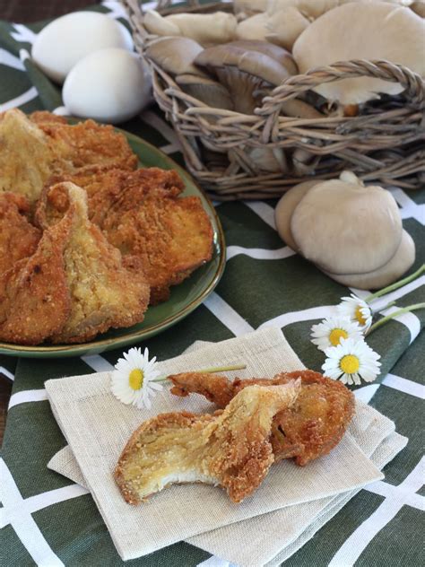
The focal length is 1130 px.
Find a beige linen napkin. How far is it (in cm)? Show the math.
Location: (199, 501)
Endpoints: (70, 444), (377, 468)
Size in the image = sqrt((377 - 70)**2 + (468 - 444)**2) = 308 px
Real size ~ 12.9 cm
Distance = focal length * real size / size in the image = 1130 * 12.9 / 308 = 47.3 cm
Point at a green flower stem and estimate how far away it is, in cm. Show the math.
Location: (208, 370)
Endpoints: (151, 380), (246, 365)
Size in the image = sqrt((246 - 151)**2 + (380 - 365)**2) = 96 px
Real size ~ 4.3 cm
Distance = focal length * real size / size in the image = 1130 * 4.3 / 96 = 50.6 cm
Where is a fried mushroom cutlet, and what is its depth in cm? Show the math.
Location: (205, 447)
Endpoints: (116, 479), (295, 398)
Size in the image = sqrt((295 - 116)**2 + (479 - 398)**2) = 196 px
Real size ~ 8.0 cm
Distance = focal length * real size / size in the image = 1130 * 8.0 / 196 = 46.1 cm
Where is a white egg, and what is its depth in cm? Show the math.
Location: (76, 41)
Endpoints: (32, 57), (122, 24)
Size in the image = sqrt((122 - 32)**2 + (57 - 24)**2) = 96 px
Real size ~ 6.0 cm
Distance = focal length * real size / size in the image = 1130 * 6.0 / 96 = 70.6 cm
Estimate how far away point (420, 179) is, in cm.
65.1
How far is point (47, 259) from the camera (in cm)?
51.6
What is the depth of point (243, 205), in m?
0.644
